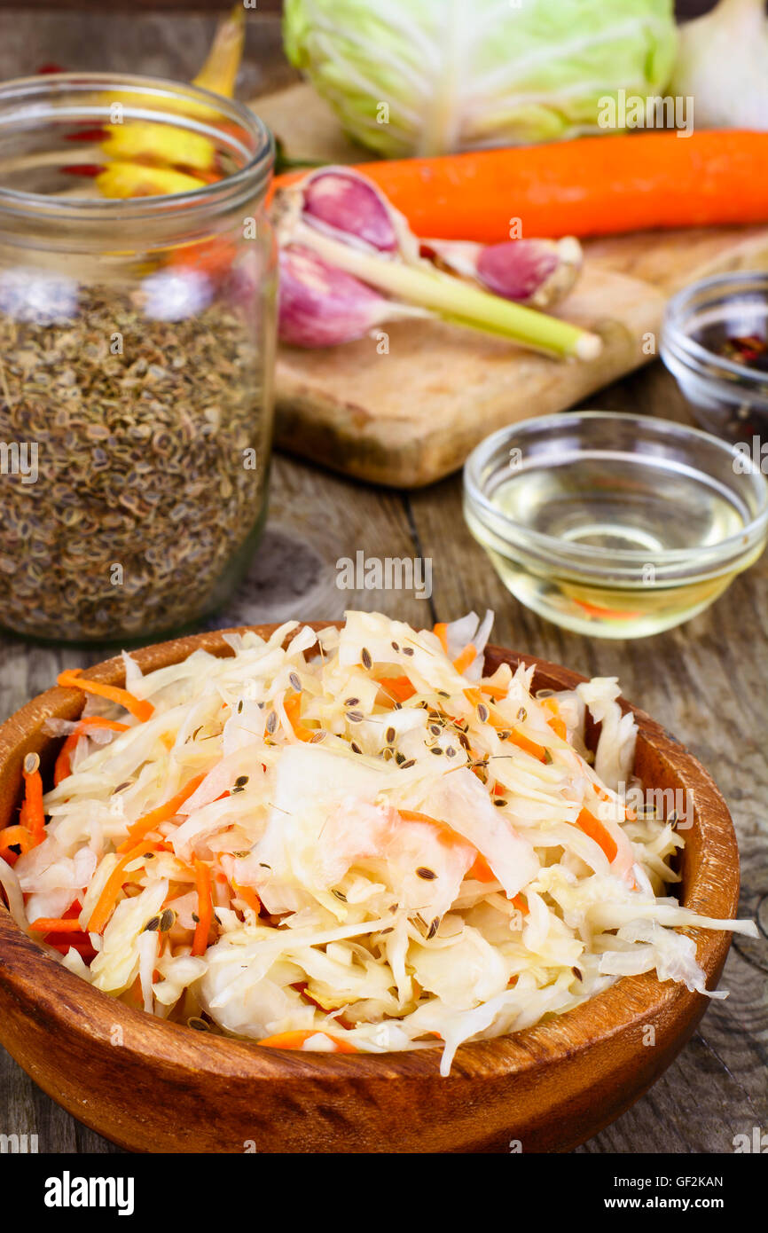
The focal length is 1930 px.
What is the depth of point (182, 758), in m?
0.417
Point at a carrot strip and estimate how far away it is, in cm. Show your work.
Location: (302, 1039)
Opposite edges: (258, 1040), (359, 1049)
Span in pixels = √((359 - 258)² + (1049 - 1040)²) = 101 px
Actual span ≈ 2.0 cm
Distance from the camera = focal length · actual span / span in pixels = 1930 · 2.0 / 101 = 38.2 cm
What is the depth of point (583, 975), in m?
0.398
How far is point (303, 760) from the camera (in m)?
0.402
